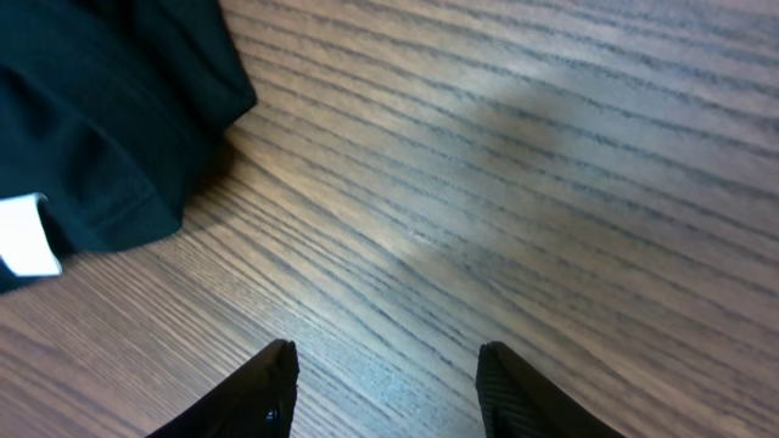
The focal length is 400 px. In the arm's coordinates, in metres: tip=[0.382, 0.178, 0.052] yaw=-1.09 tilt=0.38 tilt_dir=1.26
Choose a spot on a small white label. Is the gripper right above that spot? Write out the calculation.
Small white label: at (28, 257)
Where the gripper would land: (428, 285)
Offset right in the image ~ -0.178 m
Offset up in the image ~ 0.002 m
Image right, in the arm's axes = (cos(yaw), sin(yaw)) = (cos(-1.09), sin(-1.09)) = (0.462, -0.887)
Image up, in the arm's axes = (-sin(yaw), cos(yaw)) = (0.887, 0.462)
Move = offset right * image right + offset up * image up = -0.178 * (0.462, -0.887) + 0.002 * (0.887, 0.462) = (-0.080, 0.159) m
Goal = tip + move = (0.382, 0.178) + (-0.080, 0.159) = (0.302, 0.337) m
Distance to move = sqrt((-0.080)**2 + 0.159**2) = 0.178 m
Lined up (within 0.02 m)? 0.178 >= 0.02, so no
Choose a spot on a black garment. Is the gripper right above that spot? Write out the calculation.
Black garment: at (125, 86)
Where the gripper would land: (428, 285)
Offset right in the image ~ -0.107 m
Offset up in the image ~ 0.073 m
Image right, in the arm's axes = (cos(yaw), sin(yaw)) = (cos(-1.09), sin(-1.09)) = (0.462, -0.887)
Image up, in the arm's axes = (-sin(yaw), cos(yaw)) = (0.887, 0.462)
Move = offset right * image right + offset up * image up = -0.107 * (0.462, -0.887) + 0.073 * (0.887, 0.462) = (0.015, 0.129) m
Goal = tip + move = (0.382, 0.178) + (0.015, 0.129) = (0.397, 0.307) m
Distance to move = sqrt(0.015**2 + 0.129**2) = 0.130 m
Lined up (within 0.02 m)? 0.130 >= 0.02, so no
